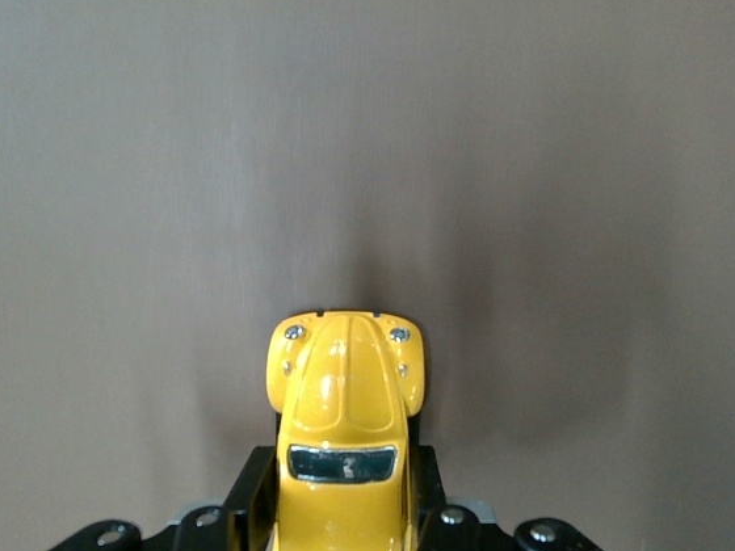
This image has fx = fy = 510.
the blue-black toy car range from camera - Not in the image.
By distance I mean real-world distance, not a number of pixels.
distance pixel <129, 47> to pixel <731, 476> - 24.0cm.
